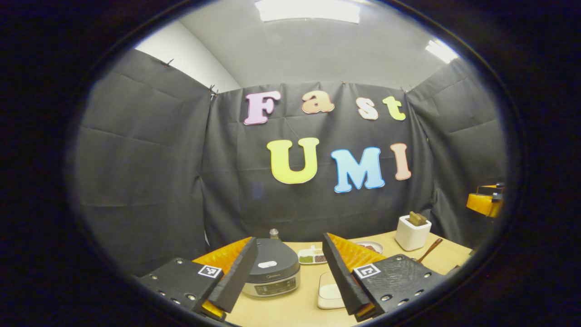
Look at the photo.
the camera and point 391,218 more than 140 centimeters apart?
No.
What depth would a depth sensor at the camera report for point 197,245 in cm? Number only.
70.8
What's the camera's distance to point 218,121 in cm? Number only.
104.6
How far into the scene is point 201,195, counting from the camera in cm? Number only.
90.6
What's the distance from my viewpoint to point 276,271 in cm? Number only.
25.1
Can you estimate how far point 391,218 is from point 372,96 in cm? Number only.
114.0
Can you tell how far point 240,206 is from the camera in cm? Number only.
90.5
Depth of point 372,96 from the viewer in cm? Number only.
100.3
